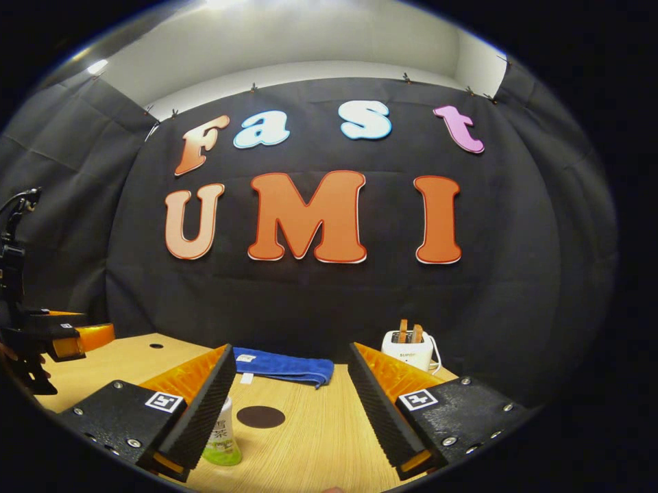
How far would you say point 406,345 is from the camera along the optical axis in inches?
15.68

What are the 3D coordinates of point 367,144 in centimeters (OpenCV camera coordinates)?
(14.0, -37.9, 65.7)

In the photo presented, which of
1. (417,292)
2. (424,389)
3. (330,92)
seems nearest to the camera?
(424,389)

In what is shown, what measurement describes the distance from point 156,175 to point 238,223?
1.822 ft

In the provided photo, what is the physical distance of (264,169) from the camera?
26.23 inches

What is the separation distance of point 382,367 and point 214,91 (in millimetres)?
1554

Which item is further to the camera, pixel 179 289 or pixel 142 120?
pixel 142 120

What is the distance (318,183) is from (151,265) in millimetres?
702

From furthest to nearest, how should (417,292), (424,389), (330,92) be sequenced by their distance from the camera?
(330,92), (417,292), (424,389)

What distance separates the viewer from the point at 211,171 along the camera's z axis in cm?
68.6

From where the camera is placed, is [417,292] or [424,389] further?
[417,292]

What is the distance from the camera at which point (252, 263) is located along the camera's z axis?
616 mm

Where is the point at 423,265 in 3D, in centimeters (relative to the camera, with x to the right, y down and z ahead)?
(27.0, 5.7, 58.1)

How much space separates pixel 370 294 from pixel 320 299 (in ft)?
0.455

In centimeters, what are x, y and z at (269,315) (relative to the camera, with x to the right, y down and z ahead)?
(-16.6, 23.0, 59.4)

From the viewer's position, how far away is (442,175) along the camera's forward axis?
2.015 feet

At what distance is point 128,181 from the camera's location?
718mm

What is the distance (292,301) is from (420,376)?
53.7 cm

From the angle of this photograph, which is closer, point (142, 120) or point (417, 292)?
point (417, 292)

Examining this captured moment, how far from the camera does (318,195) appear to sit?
0.631 m

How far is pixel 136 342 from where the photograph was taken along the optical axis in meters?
0.456

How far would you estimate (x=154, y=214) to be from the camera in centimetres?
67.2

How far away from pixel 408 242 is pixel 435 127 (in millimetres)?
532
